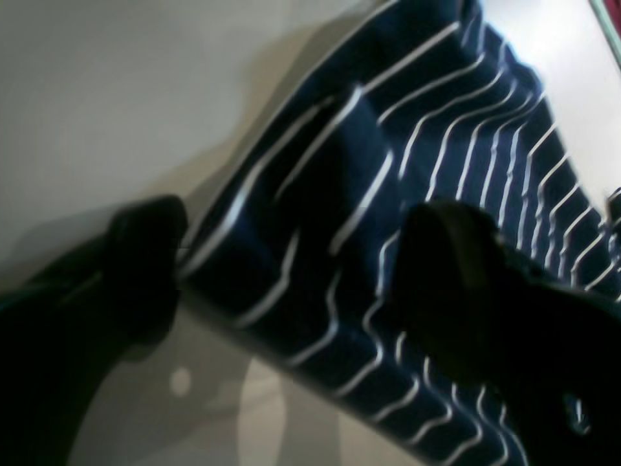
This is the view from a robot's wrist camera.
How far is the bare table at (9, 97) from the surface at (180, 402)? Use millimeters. 88
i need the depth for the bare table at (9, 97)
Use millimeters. 80
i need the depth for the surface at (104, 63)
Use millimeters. 93
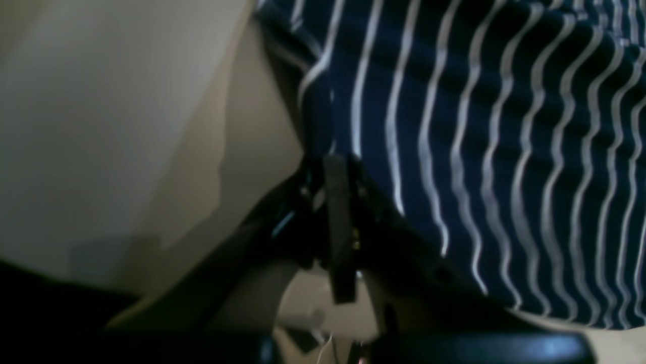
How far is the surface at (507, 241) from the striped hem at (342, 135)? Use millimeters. 134
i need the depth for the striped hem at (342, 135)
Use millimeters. 169
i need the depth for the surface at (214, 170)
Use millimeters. 175
